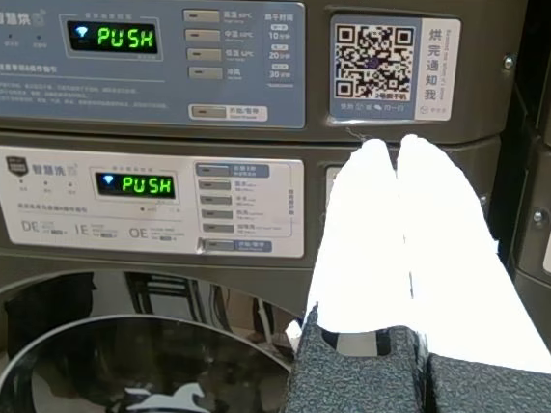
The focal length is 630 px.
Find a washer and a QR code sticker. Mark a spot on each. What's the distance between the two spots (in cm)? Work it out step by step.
Washer: at (81, 266), depth ≈ 60.3 cm
QR code sticker: at (372, 56), depth ≈ 49.2 cm
Difference across the image ≈ 32.7 cm
Depth difference = 60.3 - 49.2 = 11.1 cm
Distance = √(difference across the image² + depth difference²) = √(32.7² + 11.1²) = 34.5 cm
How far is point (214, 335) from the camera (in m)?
0.666
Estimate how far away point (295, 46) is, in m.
0.483
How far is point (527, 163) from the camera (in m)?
0.578
